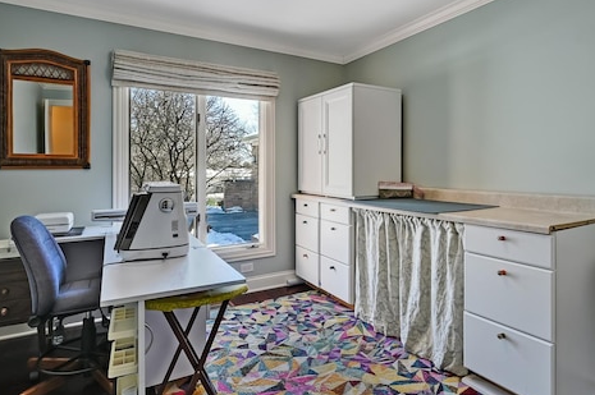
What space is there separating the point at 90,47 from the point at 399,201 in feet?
9.35

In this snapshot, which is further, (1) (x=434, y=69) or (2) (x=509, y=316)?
(1) (x=434, y=69)

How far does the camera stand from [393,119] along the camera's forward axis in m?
3.53

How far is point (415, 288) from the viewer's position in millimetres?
2593

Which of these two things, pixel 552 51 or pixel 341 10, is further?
pixel 341 10

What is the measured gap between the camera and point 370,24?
3469 mm

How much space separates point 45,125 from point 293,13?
2183mm

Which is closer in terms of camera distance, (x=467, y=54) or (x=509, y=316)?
(x=509, y=316)

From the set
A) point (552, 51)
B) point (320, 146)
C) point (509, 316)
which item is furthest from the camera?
point (320, 146)

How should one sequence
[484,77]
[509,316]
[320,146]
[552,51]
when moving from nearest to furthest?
[509,316] → [552,51] → [484,77] → [320,146]

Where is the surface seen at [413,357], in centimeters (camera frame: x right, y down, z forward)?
(79, 108, 250)

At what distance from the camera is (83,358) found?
231cm

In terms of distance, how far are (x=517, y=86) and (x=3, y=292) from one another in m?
3.68

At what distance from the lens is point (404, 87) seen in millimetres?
3576

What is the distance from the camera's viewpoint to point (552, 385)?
175 cm

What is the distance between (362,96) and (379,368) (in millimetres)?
2208

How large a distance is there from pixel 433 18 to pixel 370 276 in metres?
2.23

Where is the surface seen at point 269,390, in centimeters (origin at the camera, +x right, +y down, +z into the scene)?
(-15, 109, 214)

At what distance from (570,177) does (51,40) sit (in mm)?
3845

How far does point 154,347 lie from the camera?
216 cm

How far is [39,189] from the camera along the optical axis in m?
3.05

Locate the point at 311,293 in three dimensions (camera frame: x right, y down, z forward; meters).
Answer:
(0.15, 0.97, 3.83)

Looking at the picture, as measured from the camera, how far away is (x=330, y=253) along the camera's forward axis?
351cm
